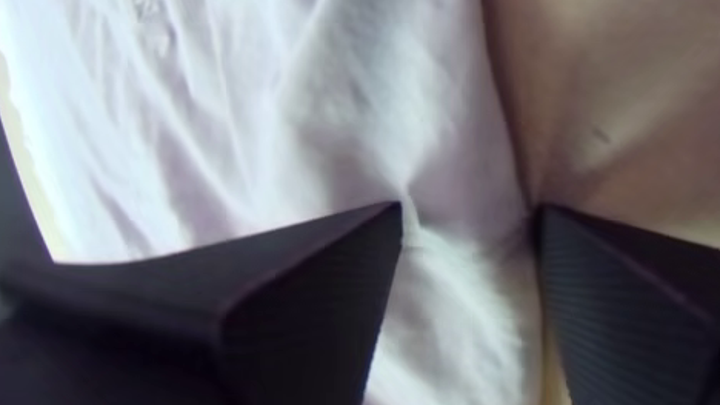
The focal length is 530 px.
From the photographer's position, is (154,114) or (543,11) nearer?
(543,11)

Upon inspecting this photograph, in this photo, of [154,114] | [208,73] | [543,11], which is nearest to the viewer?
[543,11]

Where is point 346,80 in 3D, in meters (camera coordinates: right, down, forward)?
(-0.003, -0.026, 0.113)

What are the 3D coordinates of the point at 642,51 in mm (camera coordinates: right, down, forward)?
(50, -25, 81)

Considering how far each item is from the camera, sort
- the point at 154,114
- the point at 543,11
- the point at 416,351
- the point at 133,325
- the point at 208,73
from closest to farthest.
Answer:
the point at 133,325 → the point at 543,11 → the point at 416,351 → the point at 208,73 → the point at 154,114

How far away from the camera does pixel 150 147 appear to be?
237 millimetres

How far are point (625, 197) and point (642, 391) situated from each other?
0.05 m

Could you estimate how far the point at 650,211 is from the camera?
94 mm

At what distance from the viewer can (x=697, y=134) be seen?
0.265 ft

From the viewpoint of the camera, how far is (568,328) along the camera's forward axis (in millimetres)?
92

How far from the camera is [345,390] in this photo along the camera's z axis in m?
0.09

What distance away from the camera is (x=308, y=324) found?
0.07 metres

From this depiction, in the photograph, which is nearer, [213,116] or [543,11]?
[543,11]

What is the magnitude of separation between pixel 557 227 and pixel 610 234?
0.02 meters

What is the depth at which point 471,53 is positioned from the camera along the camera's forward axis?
3.75 inches

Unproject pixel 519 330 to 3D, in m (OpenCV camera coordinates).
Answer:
(0.036, 0.031, 0.119)

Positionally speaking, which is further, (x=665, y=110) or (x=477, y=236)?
(x=477, y=236)

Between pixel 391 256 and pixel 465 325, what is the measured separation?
0.100 feet

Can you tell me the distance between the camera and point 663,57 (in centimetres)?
7.9

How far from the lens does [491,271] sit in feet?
0.37

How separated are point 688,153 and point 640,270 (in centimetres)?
4.1

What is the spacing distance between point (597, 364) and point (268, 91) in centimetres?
10.2

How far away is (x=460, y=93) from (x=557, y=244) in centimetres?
3.5
